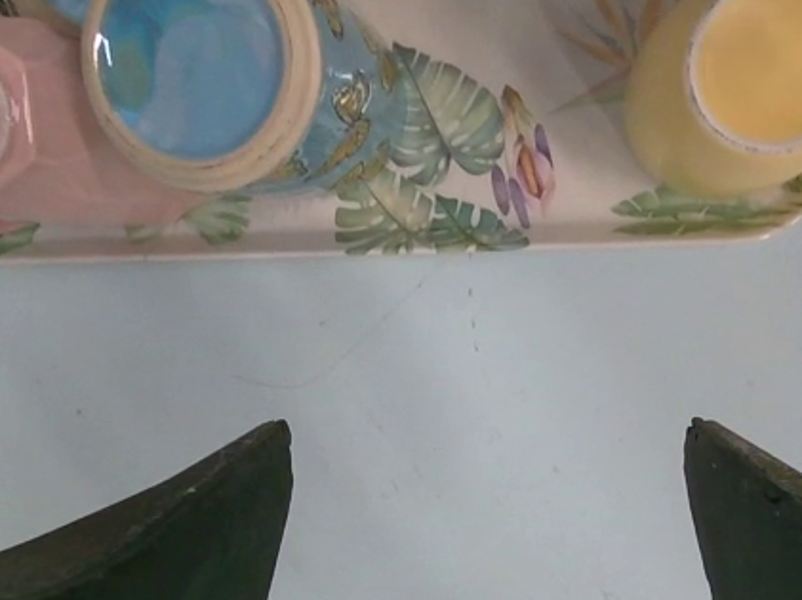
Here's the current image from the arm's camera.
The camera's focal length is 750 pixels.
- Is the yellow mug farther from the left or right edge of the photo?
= left
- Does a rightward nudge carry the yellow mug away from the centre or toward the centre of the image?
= away from the centre
